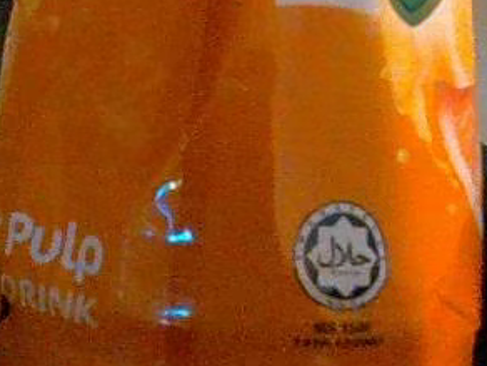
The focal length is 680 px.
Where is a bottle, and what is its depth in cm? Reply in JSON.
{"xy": [230, 223], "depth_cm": 5.7}
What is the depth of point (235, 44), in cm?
5.8
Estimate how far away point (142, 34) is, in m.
0.06
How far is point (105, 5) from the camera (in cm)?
6.2
